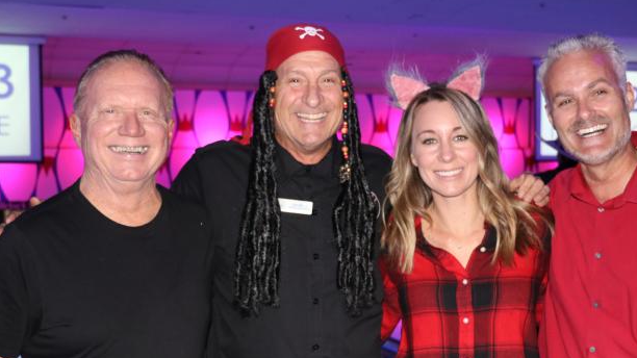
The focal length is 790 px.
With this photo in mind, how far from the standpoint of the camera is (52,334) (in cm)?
172

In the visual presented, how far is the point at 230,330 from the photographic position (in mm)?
2147

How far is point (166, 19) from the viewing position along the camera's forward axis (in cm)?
831

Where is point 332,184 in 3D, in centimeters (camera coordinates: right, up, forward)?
(4, -2, 229)

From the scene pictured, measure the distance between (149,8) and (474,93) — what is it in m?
5.62

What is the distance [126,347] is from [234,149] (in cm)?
79

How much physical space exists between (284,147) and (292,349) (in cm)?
59

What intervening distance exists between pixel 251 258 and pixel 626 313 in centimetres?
97

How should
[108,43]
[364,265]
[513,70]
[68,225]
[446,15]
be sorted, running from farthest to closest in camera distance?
1. [513,70]
2. [108,43]
3. [446,15]
4. [364,265]
5. [68,225]

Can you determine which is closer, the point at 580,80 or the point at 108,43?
the point at 580,80

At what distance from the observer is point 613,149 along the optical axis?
2.00 meters

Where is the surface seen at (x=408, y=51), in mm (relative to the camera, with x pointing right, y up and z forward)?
(1239, 1755, 10759)

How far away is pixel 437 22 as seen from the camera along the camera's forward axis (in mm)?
8066

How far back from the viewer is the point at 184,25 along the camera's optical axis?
8722mm

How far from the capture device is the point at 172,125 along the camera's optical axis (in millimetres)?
1948

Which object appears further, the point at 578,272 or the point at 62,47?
the point at 62,47

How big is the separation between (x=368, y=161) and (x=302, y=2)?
4844mm

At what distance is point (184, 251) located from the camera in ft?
6.24

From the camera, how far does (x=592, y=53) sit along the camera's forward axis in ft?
6.83

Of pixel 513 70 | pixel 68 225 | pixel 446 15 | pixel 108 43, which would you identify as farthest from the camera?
pixel 513 70

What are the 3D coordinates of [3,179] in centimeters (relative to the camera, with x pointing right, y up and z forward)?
(-432, -1, 1114)

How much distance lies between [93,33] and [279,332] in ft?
25.9

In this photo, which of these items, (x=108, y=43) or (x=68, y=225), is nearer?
(x=68, y=225)
